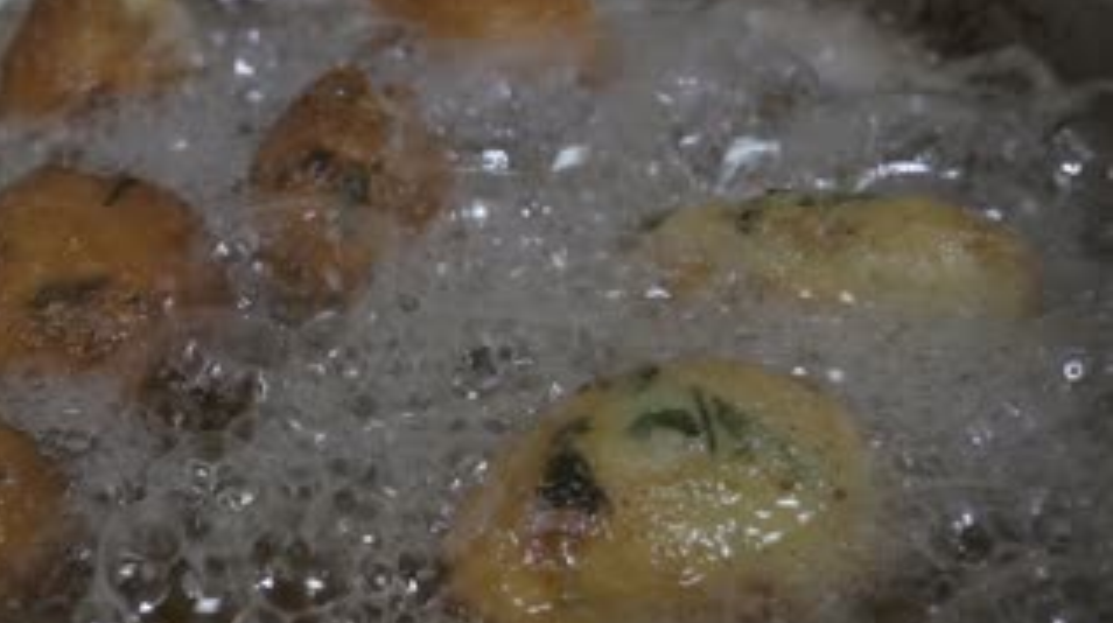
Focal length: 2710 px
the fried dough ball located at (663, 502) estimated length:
62mm.
